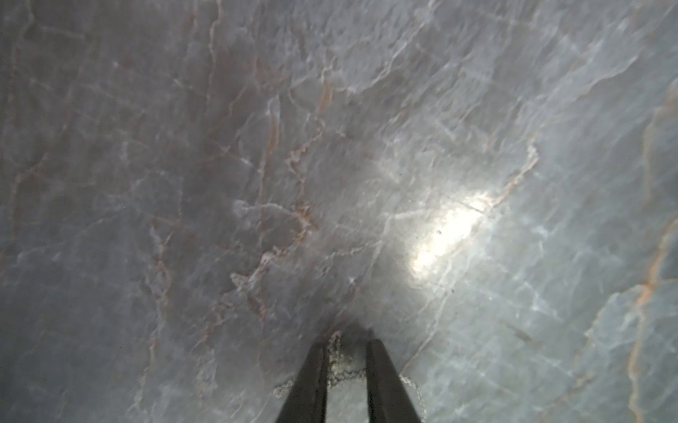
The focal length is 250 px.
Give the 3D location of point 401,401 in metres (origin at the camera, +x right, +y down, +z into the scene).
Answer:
(0.017, 0.047, 0.066)

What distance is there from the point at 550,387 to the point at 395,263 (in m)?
0.080

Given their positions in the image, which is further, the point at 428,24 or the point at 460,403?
the point at 460,403

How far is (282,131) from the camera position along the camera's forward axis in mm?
85

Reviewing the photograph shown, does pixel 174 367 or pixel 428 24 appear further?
pixel 174 367

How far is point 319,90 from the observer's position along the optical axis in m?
0.082

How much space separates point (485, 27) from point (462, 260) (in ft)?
0.235

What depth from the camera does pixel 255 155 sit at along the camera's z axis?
8.6cm

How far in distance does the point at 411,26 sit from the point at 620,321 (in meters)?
0.127

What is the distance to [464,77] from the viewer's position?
0.081 metres

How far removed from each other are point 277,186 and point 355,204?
0.091 feet

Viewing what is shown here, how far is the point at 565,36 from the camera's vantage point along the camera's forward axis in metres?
0.078

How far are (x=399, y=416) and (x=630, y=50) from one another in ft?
0.408

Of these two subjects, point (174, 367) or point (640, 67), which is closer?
point (640, 67)

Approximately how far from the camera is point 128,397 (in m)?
0.103

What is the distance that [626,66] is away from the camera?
0.261ft

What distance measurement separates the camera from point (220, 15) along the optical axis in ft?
0.261

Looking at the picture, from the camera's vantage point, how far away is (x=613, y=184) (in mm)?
86

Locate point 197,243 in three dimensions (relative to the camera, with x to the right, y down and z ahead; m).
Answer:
(-0.051, 0.011, 0.092)

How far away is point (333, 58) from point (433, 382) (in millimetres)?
118

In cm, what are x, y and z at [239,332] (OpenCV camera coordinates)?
(-3.8, 4.4, 9.7)
